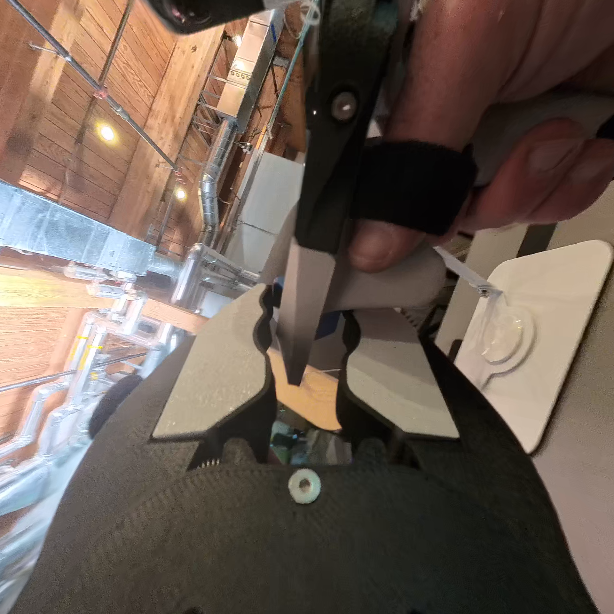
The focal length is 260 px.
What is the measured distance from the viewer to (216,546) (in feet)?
0.137

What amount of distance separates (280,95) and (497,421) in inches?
217.81

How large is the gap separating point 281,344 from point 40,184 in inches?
123.05

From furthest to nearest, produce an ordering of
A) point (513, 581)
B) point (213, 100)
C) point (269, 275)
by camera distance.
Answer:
point (213, 100)
point (269, 275)
point (513, 581)

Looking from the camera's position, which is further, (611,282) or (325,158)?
(611,282)

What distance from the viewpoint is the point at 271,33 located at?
3.078 m

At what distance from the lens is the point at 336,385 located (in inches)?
11.15

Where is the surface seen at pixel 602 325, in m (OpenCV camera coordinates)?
(0.252, 0.016, 0.219)

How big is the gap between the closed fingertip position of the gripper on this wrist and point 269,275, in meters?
0.380

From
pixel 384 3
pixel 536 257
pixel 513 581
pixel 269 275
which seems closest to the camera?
pixel 513 581

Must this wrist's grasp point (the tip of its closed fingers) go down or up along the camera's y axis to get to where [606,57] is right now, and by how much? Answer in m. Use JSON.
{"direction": "up", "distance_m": 0.058}

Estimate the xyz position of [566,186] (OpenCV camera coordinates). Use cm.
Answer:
(9.3, -4.3, 9.3)

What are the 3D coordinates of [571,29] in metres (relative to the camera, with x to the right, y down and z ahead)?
(0.063, -0.066, 0.062)

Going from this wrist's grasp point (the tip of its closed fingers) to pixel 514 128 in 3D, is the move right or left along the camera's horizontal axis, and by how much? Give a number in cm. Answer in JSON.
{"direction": "right", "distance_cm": 6.9}

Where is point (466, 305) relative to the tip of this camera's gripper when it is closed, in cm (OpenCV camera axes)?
(26.7, 0.8, 29.1)

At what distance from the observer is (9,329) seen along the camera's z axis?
2.287 metres

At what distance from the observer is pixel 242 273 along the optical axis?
14.444ft

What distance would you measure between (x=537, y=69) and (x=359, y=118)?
0.051 m

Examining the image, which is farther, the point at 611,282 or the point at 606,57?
the point at 611,282

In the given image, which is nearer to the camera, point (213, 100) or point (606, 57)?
point (606, 57)

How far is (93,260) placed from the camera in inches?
73.38

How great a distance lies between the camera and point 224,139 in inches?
119.90

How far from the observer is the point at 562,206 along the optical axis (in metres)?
0.098

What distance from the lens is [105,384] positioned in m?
3.151

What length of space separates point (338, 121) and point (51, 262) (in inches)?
121.19

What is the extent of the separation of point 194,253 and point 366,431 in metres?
3.228

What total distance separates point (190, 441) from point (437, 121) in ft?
0.326
